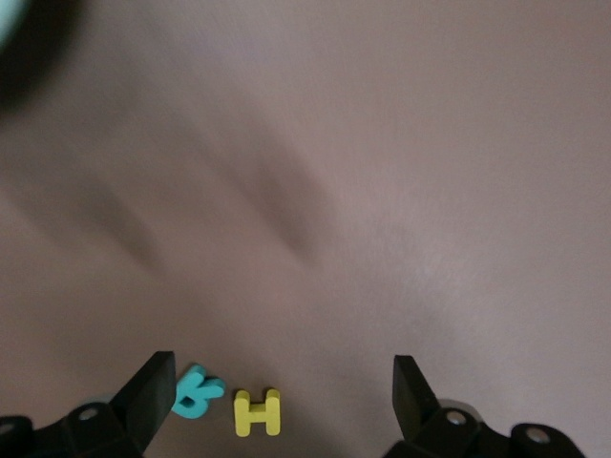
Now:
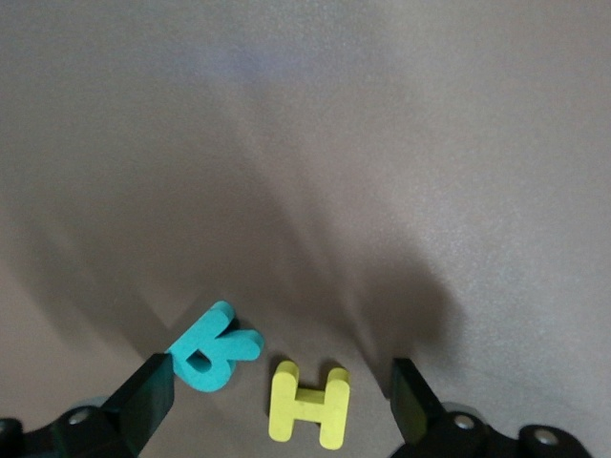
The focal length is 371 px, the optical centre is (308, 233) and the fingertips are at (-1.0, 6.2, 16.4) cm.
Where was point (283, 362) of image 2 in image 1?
[239, 391]
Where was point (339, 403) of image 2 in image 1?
[274, 409]
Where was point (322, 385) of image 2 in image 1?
[263, 400]
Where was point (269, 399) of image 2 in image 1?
[234, 414]
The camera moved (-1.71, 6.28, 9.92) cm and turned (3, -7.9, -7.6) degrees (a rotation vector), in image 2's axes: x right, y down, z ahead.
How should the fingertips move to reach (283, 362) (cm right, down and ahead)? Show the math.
Same point in image 1: (239, 391)
Lens distortion: small
Without the rotation = (239, 391) rotated by (-3, 7.9, 7.6) degrees = (268, 404)
Disparity in y = 404 - 362 = 42 px
Pixels from centre = 404 - 233 = 171 px
Depth = (focal length · move down - pixels from centre · move ahead) / disparity = (371 · 6.28 - 171 · 9.92) / 42 = (2329.88 - 1696.32) / 42 = 633.56 / 42 = 15.1 cm
Right of the camera = (x - centre x) · depth / focal length = (283 - 308) · 15.1 / 371 = -1.0 cm
Down from the camera = (y - centre y) · depth / focal length = (362 - 233) · 15.1 / 371 = 5.3 cm
From the fingertips = (right, down, depth) - fingertips = (-1.0, 5.3, 15.1) - (-1.0, 6.2, 16.4) = (0.0, -0.9, -1.3) cm
Is that point where the fingertips would close? maybe
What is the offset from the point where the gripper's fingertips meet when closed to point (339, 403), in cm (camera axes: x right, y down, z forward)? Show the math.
Same point in image 1: (274, 409)
Lens distortion: small
Without the rotation = (274, 409) rotated by (-3, 7.9, 7.6) degrees = (300, 429)
Disparity in x = 300 - 339 = -39 px
Pixels from centre = 300 - 308 = -8 px
Depth = (focal length · move right - pixels from centre · move ahead) / disparity = (371 · (-1.71) - (-8) · 9.92) / (-39) = (-634.41 - (-79.36)) / (-39) = -555.05 / (-39) = 14.2 cm
Right of the camera = (x - centre x) · depth / focal length = (339 - 308) · 14.2 / 371 = 1.2 cm
Down from the camera = (y - centre y) · depth / focal length = (403 - 233) · 14.2 / 371 = 6.5 cm
From the fingertips = (right, down, depth) - fingertips = (1.2, 6.5, 14.2) - (-1.0, 6.2, 16.4) = (2.2, 0.3, -2.2) cm
Is that point where the fingertips would close? maybe
